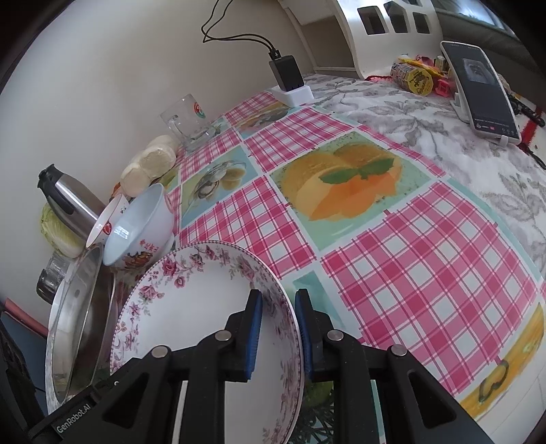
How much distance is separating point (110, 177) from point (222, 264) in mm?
657

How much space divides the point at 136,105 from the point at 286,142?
1.704ft

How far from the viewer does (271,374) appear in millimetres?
101

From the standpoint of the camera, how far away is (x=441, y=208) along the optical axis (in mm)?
115

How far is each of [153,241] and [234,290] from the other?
10.2 cm

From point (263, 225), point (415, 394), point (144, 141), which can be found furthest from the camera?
point (144, 141)

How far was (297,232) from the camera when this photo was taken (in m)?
0.158

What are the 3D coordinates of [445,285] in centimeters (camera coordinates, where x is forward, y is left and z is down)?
(9.0, -9.7, 2.6)

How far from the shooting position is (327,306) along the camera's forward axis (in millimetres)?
118

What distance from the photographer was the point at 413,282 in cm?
10.1

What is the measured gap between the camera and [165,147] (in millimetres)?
364

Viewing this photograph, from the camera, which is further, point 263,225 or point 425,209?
point 263,225

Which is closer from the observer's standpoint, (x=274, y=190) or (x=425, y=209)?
(x=425, y=209)

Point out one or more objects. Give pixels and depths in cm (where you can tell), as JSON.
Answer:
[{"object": "stand", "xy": [460, 108]}, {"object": "floral plate", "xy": [191, 301], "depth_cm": 15.4}, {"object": "charger", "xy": [286, 79], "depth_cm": 28.7}]

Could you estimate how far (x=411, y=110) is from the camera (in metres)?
0.192

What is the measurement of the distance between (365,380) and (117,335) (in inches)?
7.88

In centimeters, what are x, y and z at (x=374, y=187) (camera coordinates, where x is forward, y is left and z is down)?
(15.1, -7.8, -4.3)

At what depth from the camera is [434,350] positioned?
7.5cm
